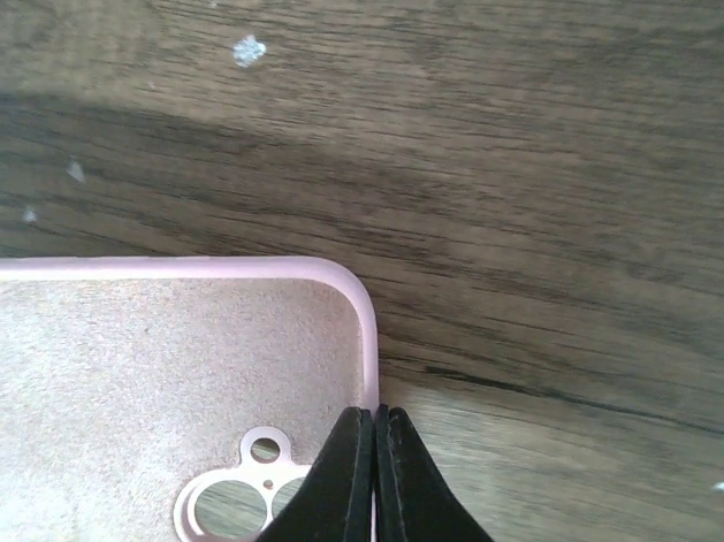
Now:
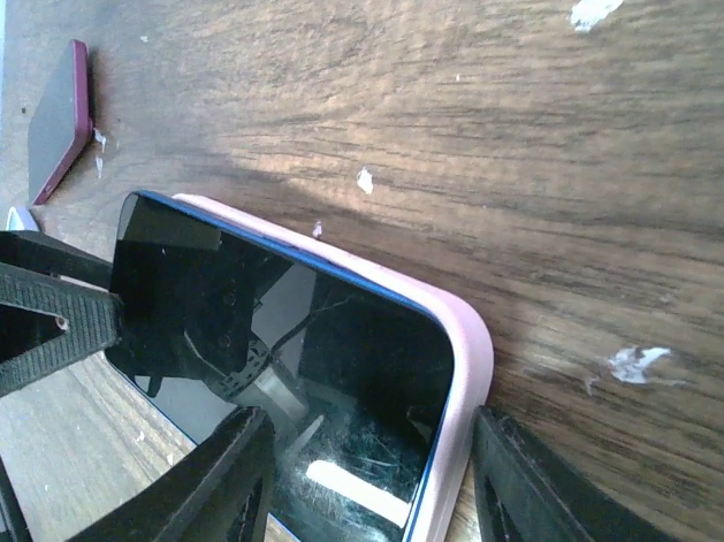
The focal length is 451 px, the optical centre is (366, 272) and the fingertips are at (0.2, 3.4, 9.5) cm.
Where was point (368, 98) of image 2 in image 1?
[68, 88]
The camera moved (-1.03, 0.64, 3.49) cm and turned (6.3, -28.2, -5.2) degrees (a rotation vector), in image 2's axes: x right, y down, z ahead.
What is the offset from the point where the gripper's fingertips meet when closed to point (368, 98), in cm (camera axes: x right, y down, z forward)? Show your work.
Same point in image 1: (68, 88)
Lens distortion: small
Corrected for the turn = (68, 88) rotated by (-6.3, 28.2, 5.2) degrees = (341, 155)
Disparity in y = 155 − 98 = 57 px
Pixels from centre = 155 − 272 = -117 px
Depth = (focal length × move down − pixels from centre × move ahead) / disparity = (451 × 0.64 − (-117) × 3.49) / 57 = (288.64 − (-408.33)) / 57 = 696.97 / 57 = 12.2 cm
Right of the camera = (x − centre x) × depth / focal length = (368 − 366) × 12.2 / 451 = 0.1 cm
Down from the camera = (y − centre y) × depth / focal length = (98 − 272) × 12.2 / 451 = -4.7 cm
Offset = (right, down, depth) − fingertips = (0.1, -4.7, 12.2) − (0.2, 3.4, 9.5) = (-0.1, -8.1, 2.7) cm
If I closed now, would that point be between the fingertips? no
